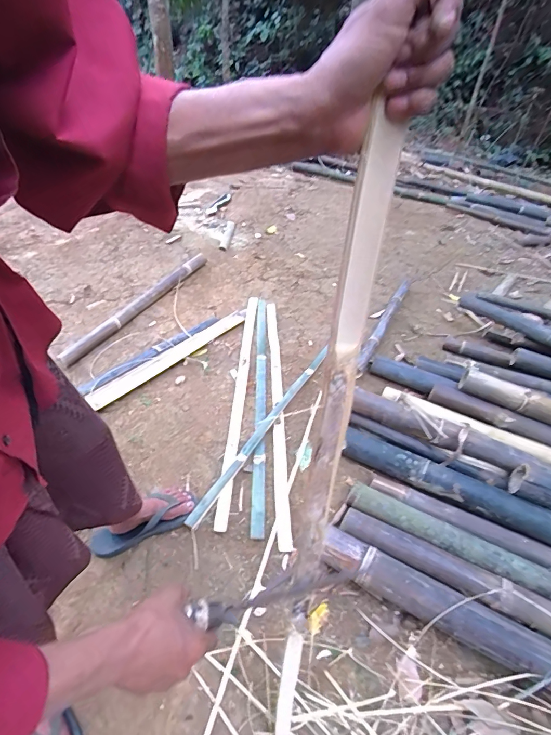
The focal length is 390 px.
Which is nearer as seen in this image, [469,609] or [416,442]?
[469,609]

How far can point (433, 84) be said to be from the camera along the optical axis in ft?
0.82

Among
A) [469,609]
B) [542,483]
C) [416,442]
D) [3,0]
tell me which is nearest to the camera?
[3,0]

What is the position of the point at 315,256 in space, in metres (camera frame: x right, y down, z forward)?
(0.214, -0.592, 2.076)

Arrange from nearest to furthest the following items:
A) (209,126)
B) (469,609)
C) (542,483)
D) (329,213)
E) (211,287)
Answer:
1. (209,126)
2. (469,609)
3. (542,483)
4. (211,287)
5. (329,213)

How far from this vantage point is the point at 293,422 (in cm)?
126.1

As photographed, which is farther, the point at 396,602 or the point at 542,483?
the point at 542,483

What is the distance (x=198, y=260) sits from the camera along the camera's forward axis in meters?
1.91

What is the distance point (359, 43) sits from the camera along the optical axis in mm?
234

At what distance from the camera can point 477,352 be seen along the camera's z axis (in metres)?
1.58

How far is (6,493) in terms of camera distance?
0.42 meters

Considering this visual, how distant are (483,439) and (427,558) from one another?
396 millimetres

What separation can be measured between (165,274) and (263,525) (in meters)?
1.23

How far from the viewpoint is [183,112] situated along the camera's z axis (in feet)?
0.93

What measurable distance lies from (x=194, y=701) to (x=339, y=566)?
0.39 m

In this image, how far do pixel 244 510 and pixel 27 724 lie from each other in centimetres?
82.7

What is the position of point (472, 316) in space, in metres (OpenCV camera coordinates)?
(0.897, -0.231, 1.785)

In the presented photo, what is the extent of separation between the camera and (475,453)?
1.12 m

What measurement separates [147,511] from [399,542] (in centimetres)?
63.5

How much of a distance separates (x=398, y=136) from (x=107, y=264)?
6.129 ft

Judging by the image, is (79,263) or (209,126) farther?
(79,263)

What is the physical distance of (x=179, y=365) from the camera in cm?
145.0

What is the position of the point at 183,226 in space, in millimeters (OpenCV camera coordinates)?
(-501, -770, 2136)
